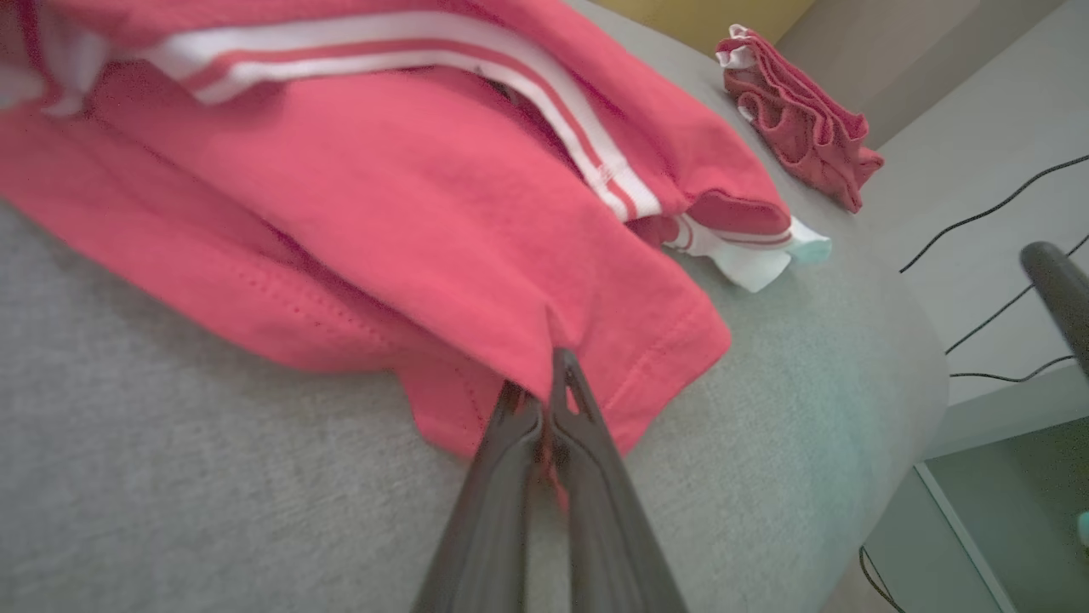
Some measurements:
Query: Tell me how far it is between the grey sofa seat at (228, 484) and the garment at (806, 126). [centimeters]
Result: 41.9 cm
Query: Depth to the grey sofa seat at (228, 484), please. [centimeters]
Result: 8.3 cm
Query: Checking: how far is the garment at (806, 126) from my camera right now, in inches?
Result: 13.0 in
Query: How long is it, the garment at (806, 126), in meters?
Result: 0.173 m
